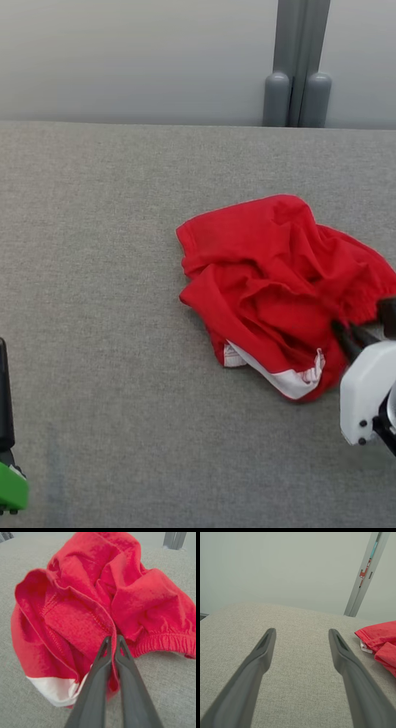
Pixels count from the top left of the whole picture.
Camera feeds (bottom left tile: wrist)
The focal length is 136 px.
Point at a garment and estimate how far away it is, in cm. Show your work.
Location: (86, 598)
Endpoints: (33, 683), (162, 572)
Size in the image = √((162 − 33)² + (683 − 572)²) = 170 px
Actual size ≈ 14.9 cm
Depth = focal length × actual size ÷ size in the image = 136 × 14.9 ÷ 170 = 11.9 cm
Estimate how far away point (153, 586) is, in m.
0.117
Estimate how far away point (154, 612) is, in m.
0.131
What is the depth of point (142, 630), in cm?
13.7
